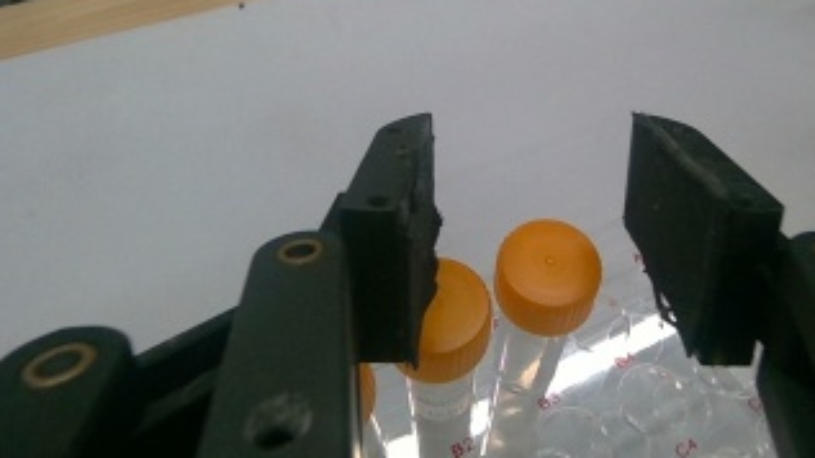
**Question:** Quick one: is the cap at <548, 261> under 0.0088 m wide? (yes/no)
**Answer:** No

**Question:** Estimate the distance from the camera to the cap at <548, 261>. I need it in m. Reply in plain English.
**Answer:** Relative to the camera, the cap at <548, 261> sits at a depth of 0.110 m.

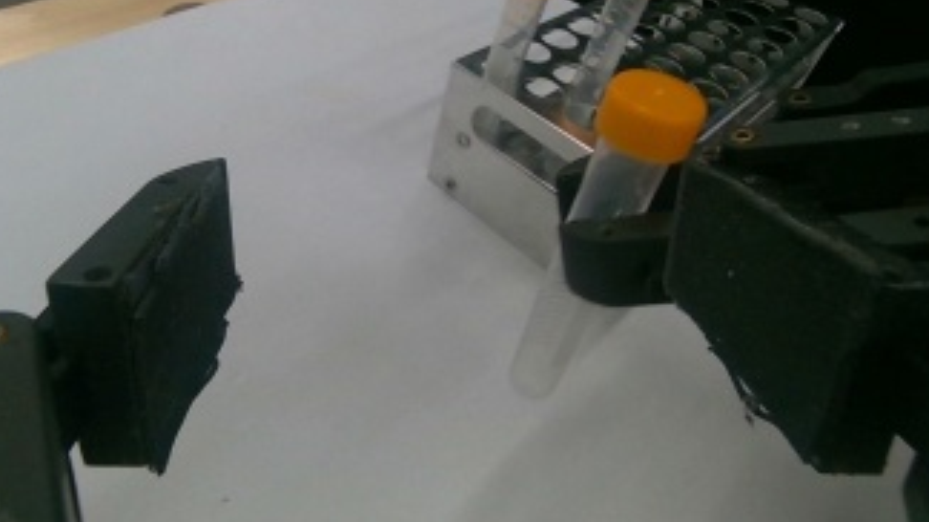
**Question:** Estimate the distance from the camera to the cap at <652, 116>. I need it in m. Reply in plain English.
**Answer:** Relative to the camera, the cap at <652, 116> sits at a depth of 0.128 m.

